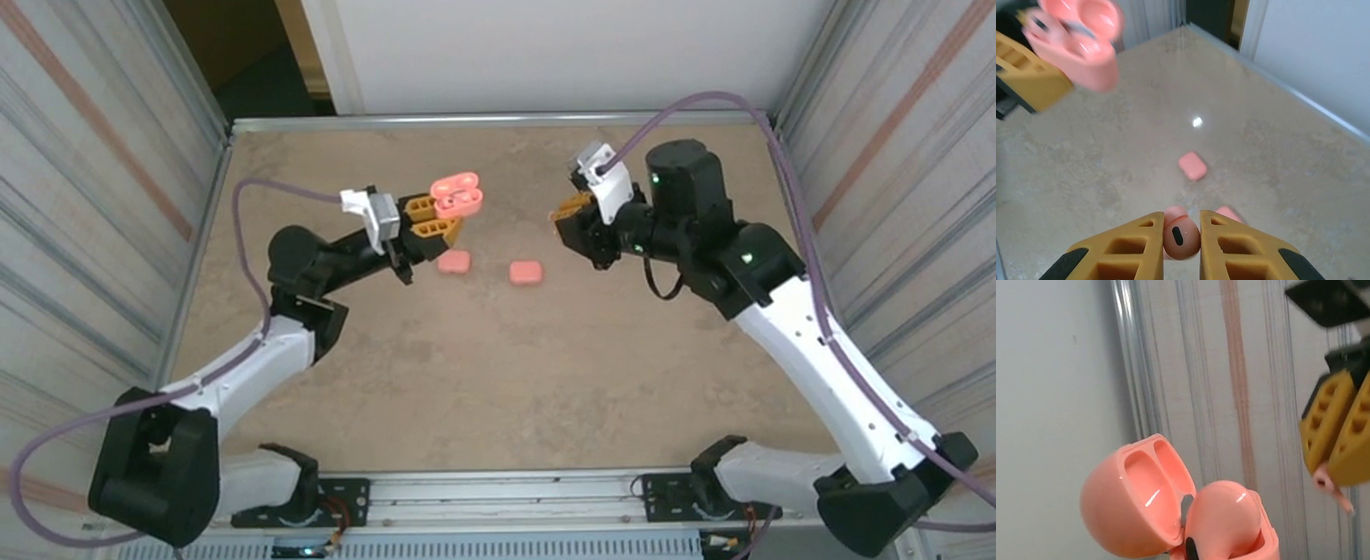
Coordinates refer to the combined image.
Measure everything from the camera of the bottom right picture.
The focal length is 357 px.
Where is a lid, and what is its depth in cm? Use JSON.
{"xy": [1130, 496], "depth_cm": 6.7}
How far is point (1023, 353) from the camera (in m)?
0.642
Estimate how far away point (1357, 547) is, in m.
0.769
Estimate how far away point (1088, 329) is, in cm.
79.3
